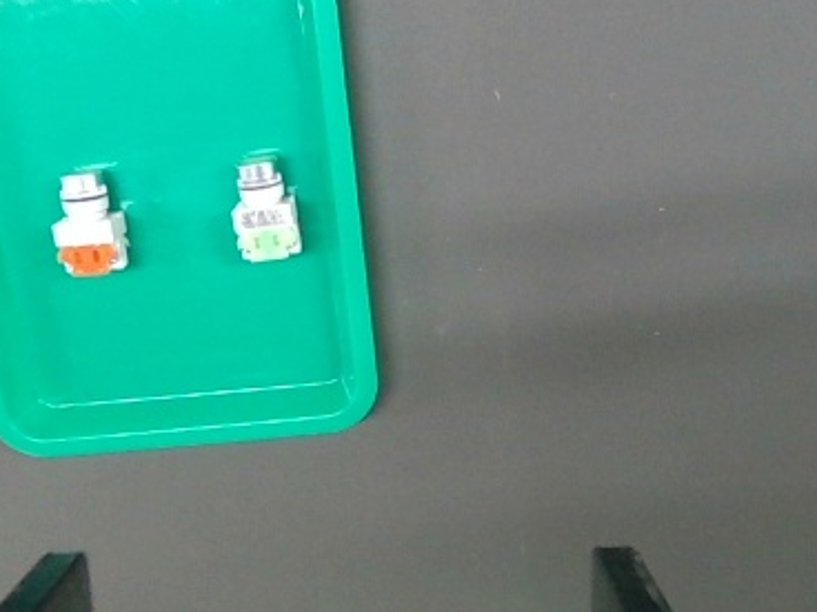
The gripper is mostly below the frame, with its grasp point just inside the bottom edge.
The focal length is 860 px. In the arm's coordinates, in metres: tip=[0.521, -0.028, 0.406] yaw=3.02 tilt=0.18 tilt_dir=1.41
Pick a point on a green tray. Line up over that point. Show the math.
Green tray: at (172, 342)
Going straight down, the gripper lands at: (387, 208)
Error right in the image ≈ -0.150 m
Error up in the image ≈ -0.091 m
Image right, in the arm's axes = (cos(yaw), sin(yaw)) = (cos(3.02), sin(3.02)) = (-0.993, 0.121)
Image up, in the arm's axes = (-sin(yaw), cos(yaw)) = (-0.121, -0.993)
Move = error right × image right + error up × image up = -0.150 × (-0.993, 0.121) + (-0.091) × (-0.121, -0.993) = (0.160, 0.072) m
Goal = tip + move = (0.521, -0.028) + (0.160, 0.072) = (0.681, 0.044) m
Distance to move = √(0.160² + 0.072²) = 0.175 m
Lined up to begin with (within 0.02 m)? 0.175 ≥ 0.02, so no
